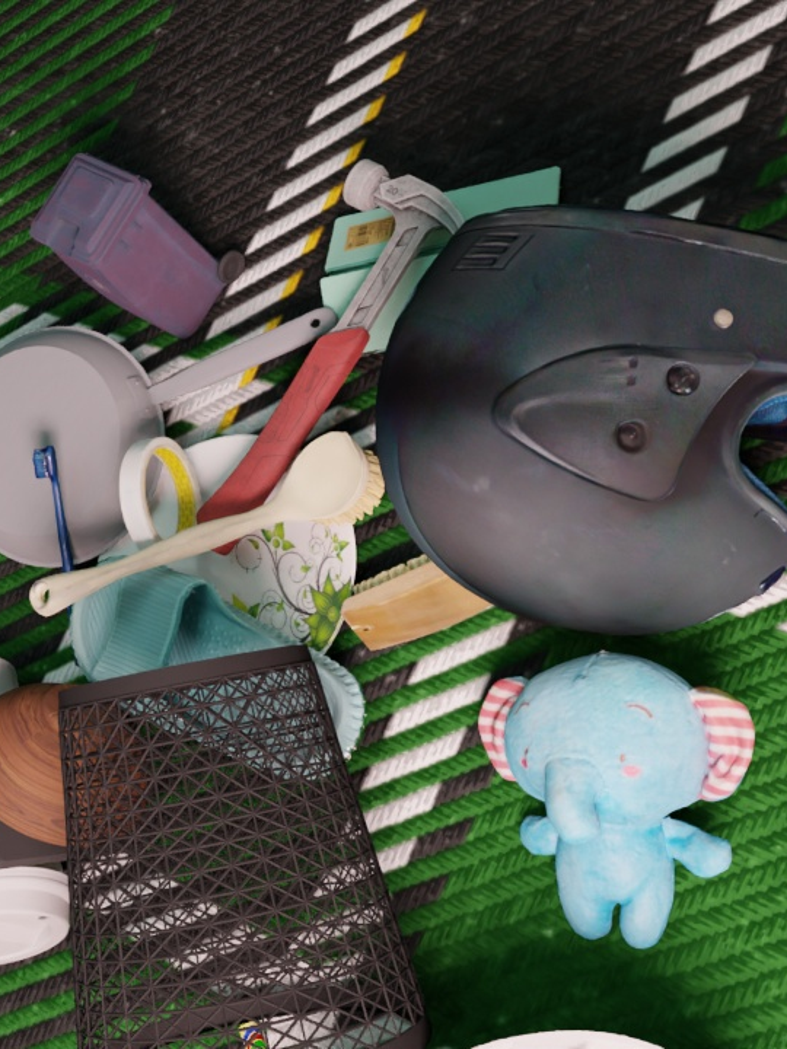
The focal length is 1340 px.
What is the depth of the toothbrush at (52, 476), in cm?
106.2
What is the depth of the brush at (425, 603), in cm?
94.8
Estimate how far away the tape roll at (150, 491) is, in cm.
101.5
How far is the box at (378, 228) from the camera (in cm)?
102.7
